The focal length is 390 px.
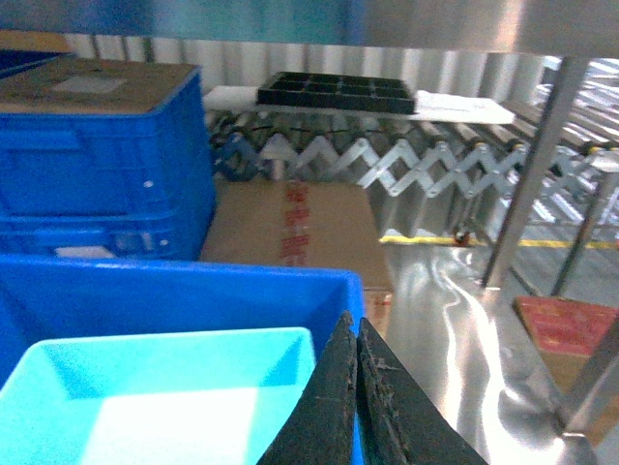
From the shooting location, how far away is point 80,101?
614 mm

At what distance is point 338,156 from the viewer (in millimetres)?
1090

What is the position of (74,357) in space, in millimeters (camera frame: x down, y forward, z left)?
(138, 455, 283)

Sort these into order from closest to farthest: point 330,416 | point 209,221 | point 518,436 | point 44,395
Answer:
point 330,416 < point 44,395 < point 518,436 < point 209,221

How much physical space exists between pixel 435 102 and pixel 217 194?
0.809 m

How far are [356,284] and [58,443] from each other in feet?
1.293

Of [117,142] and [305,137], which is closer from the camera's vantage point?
[117,142]

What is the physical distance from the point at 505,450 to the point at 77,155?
835 millimetres

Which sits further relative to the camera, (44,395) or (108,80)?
(108,80)

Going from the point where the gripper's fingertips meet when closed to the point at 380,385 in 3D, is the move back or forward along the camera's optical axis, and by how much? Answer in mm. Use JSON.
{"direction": "back", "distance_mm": 27}

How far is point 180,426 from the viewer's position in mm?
471

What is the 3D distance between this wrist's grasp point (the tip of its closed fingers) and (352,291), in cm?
34.8

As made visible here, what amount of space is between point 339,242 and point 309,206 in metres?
0.161

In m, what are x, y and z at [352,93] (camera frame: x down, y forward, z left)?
(-0.462, 1.213, -0.116)

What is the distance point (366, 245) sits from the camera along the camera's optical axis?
83.9 cm

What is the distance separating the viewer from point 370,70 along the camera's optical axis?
1.566 meters

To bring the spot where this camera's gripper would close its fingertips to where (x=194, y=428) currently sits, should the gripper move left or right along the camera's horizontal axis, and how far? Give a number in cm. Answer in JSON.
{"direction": "left", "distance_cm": 15.6}

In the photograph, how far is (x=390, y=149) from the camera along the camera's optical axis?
42.56 inches

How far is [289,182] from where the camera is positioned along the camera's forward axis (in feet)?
3.493

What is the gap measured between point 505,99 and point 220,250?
4.821 feet

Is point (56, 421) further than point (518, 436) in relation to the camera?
No

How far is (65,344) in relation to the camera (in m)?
0.442

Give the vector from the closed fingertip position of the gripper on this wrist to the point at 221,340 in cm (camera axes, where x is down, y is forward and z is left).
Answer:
(9.6, 36.2, 12.1)

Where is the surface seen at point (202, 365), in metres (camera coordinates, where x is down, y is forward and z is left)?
(0.155, 0.481, 0.140)

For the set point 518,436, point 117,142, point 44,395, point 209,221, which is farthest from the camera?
point 209,221

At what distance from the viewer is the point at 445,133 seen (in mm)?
1164

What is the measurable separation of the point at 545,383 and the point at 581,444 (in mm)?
122
